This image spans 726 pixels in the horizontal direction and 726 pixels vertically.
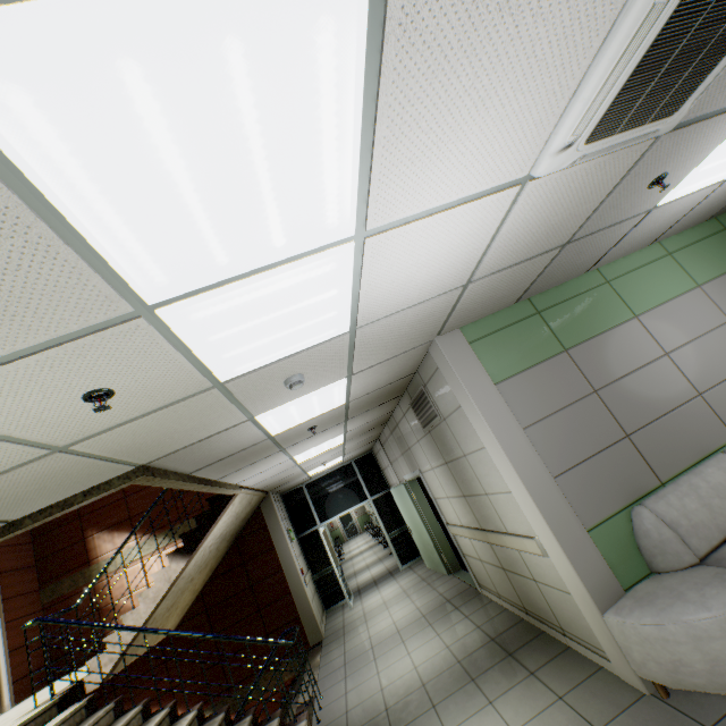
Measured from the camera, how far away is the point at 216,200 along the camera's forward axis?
1217 millimetres

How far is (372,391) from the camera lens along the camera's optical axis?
4625 mm

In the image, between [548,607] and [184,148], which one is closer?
[184,148]

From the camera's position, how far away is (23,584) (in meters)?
7.42

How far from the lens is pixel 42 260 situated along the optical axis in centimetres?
113

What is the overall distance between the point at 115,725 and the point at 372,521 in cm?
2101

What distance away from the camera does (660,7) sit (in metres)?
1.27

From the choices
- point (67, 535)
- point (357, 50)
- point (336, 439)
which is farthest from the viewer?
point (67, 535)

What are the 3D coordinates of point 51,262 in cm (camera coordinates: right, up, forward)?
(-99, 32, 115)

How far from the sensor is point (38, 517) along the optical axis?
117 inches

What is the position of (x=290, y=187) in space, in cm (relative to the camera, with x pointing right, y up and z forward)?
(-26, 63, 131)

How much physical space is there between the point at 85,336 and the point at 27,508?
2.37 metres

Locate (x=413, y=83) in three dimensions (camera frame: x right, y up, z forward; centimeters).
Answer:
(16, 90, 117)

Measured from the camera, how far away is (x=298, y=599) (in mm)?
7953

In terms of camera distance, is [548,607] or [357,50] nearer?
[357,50]

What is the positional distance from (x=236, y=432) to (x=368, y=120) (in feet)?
9.99

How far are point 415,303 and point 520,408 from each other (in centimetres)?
168

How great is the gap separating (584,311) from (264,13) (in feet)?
13.7

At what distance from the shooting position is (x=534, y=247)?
2838 mm

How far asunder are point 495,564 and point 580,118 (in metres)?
5.10

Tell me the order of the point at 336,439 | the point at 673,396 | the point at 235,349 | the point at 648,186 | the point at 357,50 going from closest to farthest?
the point at 357,50 → the point at 235,349 → the point at 648,186 → the point at 673,396 → the point at 336,439

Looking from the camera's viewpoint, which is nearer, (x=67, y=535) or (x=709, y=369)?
(x=709, y=369)

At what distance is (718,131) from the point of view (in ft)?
8.15
